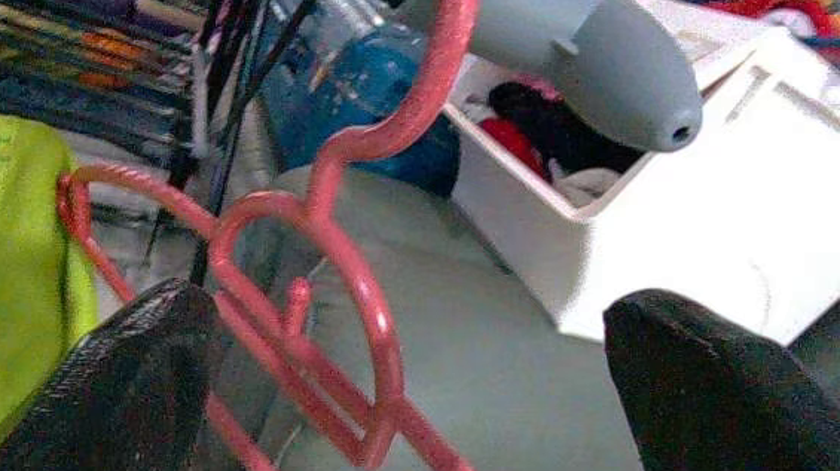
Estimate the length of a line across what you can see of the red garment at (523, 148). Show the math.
Physical span ≈ 7.7 cm
Endpoints: (489, 119), (543, 165)
Apparent span = sqrt((543 - 489)^2 + (165 - 119)^2) = 71 px
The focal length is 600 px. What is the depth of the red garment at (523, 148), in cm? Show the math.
Distance from the camera = focal length * physical span / apparent span = 600 * 7.7 / 71 = 65.1 cm
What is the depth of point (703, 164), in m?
0.454
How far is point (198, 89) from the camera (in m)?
0.750
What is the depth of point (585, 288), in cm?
51.2
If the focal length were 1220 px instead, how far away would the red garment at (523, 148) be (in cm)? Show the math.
Distance from the camera = focal length * physical span / apparent span = 1220 * 7.7 / 71 = 132.3 cm
